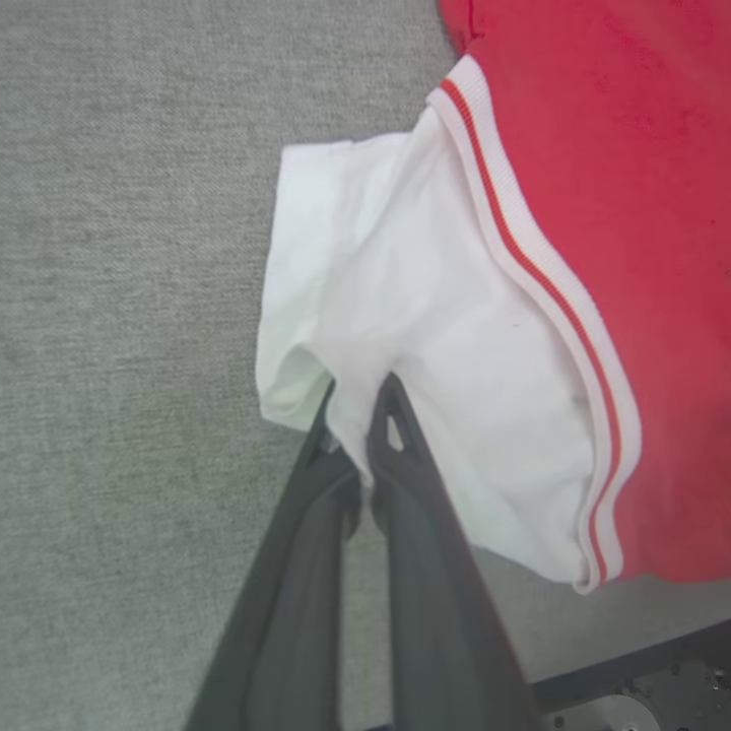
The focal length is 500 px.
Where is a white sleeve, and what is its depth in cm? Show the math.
Location: (401, 295)
Edge pixels: (287, 147), (508, 558)
Span in the image = √((508 − 287)² + (558 − 147)²) = 467 px
Real span ≈ 12.7 cm
Distance = focal length × real span / span in the image = 500 × 12.7 / 467 = 13.6 cm
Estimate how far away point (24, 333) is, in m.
0.12
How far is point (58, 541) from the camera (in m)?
0.12
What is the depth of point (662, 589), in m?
0.16
